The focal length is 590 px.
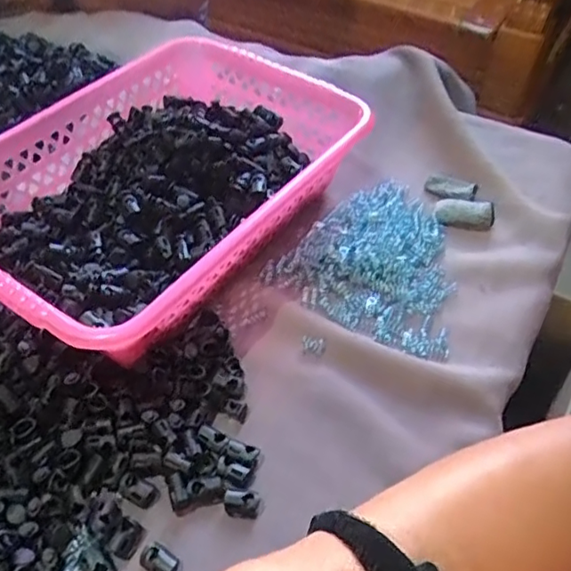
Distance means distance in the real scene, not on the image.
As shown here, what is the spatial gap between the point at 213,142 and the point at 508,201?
0.873ft

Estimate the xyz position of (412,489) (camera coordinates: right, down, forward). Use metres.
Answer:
(0.063, 0.102, 0.294)

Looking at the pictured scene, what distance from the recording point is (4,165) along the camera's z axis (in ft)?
1.475

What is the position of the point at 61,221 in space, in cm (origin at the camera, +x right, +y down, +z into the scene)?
(-17.3, -4.9, 45.6)

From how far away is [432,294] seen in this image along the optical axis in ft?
1.468

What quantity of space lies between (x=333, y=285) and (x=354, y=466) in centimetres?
14.4

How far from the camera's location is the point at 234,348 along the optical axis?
16.28 inches

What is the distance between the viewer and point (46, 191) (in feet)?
1.564

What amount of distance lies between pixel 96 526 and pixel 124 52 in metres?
0.588

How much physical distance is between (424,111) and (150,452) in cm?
44.2

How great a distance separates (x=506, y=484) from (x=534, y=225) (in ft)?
0.948

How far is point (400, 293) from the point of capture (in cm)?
44.4

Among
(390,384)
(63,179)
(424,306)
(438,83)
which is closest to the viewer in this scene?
(390,384)

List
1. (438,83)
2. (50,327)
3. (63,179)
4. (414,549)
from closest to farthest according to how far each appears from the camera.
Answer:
(414,549), (50,327), (63,179), (438,83)

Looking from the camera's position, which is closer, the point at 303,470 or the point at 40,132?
the point at 303,470

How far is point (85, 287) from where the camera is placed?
405 millimetres

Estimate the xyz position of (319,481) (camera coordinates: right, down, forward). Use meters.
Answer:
(0.021, 0.118, 0.355)

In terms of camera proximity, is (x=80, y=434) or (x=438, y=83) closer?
(x=80, y=434)

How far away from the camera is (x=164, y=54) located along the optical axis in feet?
1.769

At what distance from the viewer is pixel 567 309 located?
82.6cm

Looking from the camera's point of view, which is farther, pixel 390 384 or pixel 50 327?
pixel 390 384

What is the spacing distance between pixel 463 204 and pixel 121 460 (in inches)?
13.61

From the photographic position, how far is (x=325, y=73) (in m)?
0.631
